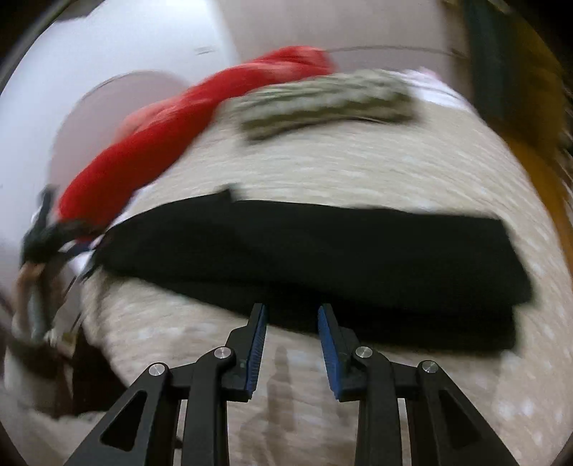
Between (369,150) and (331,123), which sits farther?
(331,123)

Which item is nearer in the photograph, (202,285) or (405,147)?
(202,285)

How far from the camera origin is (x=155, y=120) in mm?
521

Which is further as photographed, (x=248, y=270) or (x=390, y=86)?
(x=390, y=86)

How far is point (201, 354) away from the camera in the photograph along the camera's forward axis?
0.186 meters

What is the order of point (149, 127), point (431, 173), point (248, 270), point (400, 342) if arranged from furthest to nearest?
point (149, 127)
point (431, 173)
point (248, 270)
point (400, 342)

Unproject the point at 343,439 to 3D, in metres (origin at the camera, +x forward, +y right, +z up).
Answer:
(0.113, 0.039, -0.132)

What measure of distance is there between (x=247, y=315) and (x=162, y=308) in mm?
122

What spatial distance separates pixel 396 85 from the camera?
12.33 inches

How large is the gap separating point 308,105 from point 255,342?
455mm

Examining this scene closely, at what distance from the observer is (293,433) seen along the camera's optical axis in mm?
125

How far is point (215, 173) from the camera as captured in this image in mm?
438

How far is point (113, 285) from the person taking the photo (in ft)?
0.980

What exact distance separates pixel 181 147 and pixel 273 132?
32.6 centimetres

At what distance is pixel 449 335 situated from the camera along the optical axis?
13.4cm

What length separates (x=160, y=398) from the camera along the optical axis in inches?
2.08

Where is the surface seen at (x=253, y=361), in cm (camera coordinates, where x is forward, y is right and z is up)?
(8.1, -1.4, -4.3)

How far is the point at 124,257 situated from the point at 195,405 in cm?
34.6

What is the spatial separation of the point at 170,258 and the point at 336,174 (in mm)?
259

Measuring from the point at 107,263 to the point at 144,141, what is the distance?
1.281 ft

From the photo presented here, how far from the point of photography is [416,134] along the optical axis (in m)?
0.337

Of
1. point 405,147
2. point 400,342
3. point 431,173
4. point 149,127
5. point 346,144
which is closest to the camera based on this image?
point 400,342

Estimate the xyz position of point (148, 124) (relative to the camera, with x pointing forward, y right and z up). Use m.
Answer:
(0.535, -0.469, 0.434)
